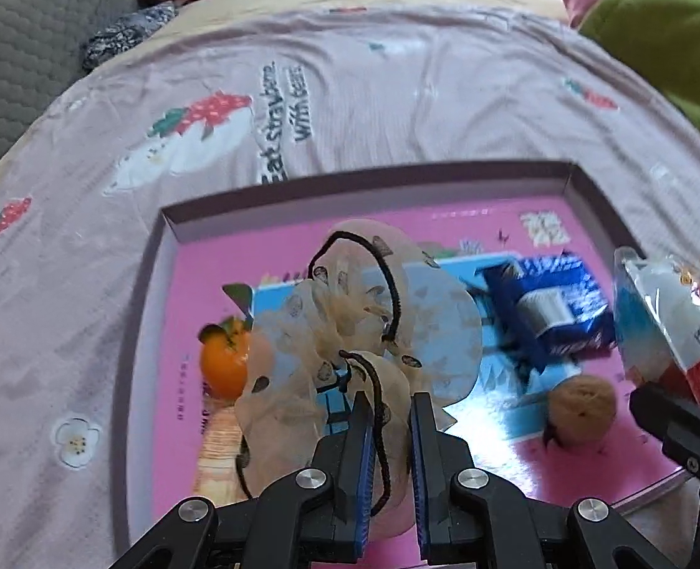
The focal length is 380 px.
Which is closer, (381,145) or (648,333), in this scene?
(648,333)

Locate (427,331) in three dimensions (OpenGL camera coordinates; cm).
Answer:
(2.4, -1.5, -12.0)

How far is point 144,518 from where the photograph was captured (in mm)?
141

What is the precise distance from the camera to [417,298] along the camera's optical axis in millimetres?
122

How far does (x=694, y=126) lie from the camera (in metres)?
0.33

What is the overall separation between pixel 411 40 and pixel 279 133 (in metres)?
0.28

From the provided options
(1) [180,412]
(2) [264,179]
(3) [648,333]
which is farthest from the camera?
(2) [264,179]

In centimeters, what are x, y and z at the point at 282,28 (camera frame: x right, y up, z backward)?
(-12.6, 42.6, -53.5)

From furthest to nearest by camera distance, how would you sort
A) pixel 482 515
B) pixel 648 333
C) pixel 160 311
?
1. pixel 160 311
2. pixel 648 333
3. pixel 482 515

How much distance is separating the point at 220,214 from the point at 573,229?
0.793 ft

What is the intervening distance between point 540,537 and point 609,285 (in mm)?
200

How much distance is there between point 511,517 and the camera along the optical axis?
60 mm

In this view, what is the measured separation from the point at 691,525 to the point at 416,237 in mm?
241

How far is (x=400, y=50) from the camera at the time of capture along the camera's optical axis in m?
0.43

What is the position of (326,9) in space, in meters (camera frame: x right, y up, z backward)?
(-0.061, 0.512, -0.587)

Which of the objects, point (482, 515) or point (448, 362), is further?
point (448, 362)

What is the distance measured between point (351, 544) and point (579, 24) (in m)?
0.78

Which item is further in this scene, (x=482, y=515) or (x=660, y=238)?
(x=660, y=238)

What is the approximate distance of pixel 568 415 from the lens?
144 millimetres

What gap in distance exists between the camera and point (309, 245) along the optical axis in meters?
0.24

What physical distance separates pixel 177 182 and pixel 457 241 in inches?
9.18

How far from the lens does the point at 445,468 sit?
3.18 inches

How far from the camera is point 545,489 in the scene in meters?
0.14
